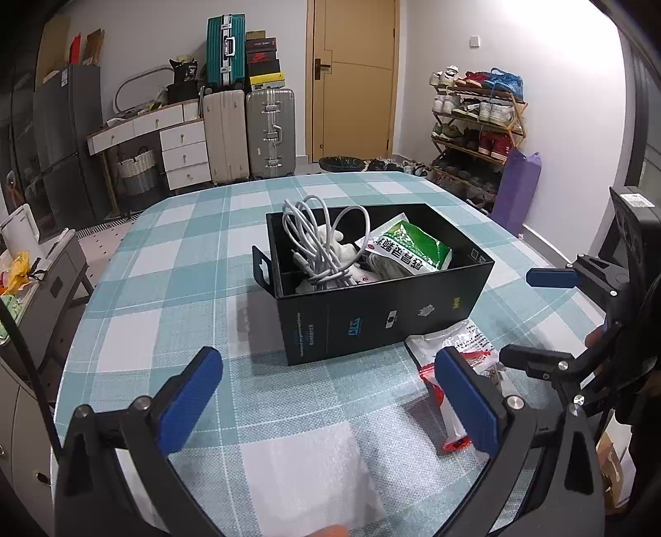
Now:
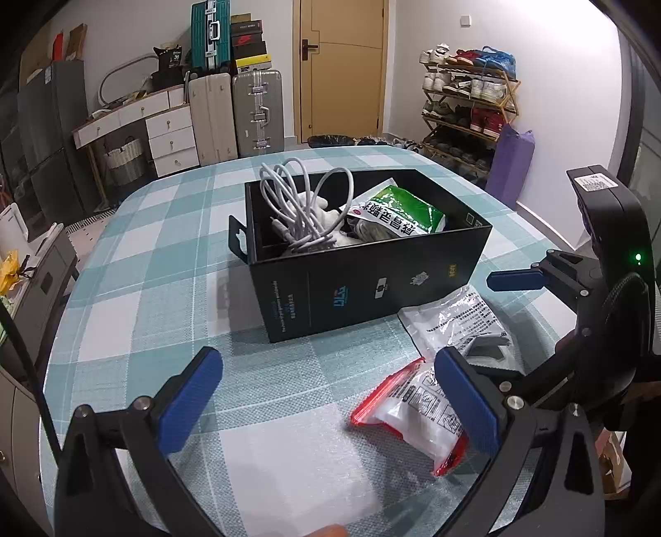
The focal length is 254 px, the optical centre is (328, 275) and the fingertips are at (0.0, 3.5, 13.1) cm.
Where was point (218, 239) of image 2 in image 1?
[237, 263]
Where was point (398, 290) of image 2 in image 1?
[406, 320]
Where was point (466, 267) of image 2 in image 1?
[468, 301]
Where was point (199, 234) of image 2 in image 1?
[217, 256]
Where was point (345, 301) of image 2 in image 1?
[359, 330]
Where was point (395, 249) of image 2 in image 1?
[405, 286]
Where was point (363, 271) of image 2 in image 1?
[376, 304]
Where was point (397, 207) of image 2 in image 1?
[408, 243]
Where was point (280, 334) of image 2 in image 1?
[298, 358]
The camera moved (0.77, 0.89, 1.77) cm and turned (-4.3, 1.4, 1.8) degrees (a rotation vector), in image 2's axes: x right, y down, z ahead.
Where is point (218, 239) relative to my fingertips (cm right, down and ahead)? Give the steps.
In image 1: (237, 263)
Lens distortion: too large to triangulate
Depth by eye ≈ 26.6 cm
Right of the camera ≈ -12.4 cm
Down from the camera ≈ -4.1 cm
Offset = (right, down, depth) - fingertips = (-12.4, -4.1, 26.6) - (0.0, 3.5, 13.1) = (-12.4, -7.6, 13.5) cm
Between the fingers? no
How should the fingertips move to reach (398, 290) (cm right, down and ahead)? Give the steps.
In image 1: (406, 320)
Lens distortion: small
Corrected for the turn = (406, 320) rotated by (4.3, -1.4, -1.8) degrees = (400, 298)
Parallax in y = 298 - 290 = 8 px, too small to triangulate
Depth by eye ≈ 17.5 cm
Right of the camera = (x - centre x) * depth / focal length = (398 - 328) * 17.5 / 254 = 4.8 cm
Down from the camera = (y - centre y) * depth / focal length = (290 - 275) * 17.5 / 254 = 1.0 cm
Offset = (right, down, depth) - fingertips = (4.8, 1.0, 17.5) - (0.0, 3.5, 13.1) = (4.8, -2.5, 4.4) cm
Between the fingers? no
